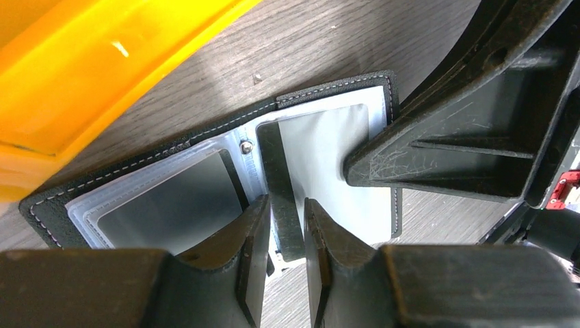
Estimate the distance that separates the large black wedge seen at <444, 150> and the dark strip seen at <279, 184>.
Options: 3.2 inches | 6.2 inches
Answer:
3.2 inches
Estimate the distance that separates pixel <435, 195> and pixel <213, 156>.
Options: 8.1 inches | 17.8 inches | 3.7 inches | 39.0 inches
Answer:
8.1 inches
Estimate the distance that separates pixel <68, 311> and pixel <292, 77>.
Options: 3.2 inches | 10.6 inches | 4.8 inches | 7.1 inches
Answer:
4.8 inches
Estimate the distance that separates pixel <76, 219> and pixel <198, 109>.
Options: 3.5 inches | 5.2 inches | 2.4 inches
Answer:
2.4 inches
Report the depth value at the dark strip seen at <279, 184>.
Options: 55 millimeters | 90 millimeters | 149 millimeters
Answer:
149 millimeters
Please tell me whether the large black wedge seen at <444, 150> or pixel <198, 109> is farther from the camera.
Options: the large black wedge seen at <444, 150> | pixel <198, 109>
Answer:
the large black wedge seen at <444, 150>
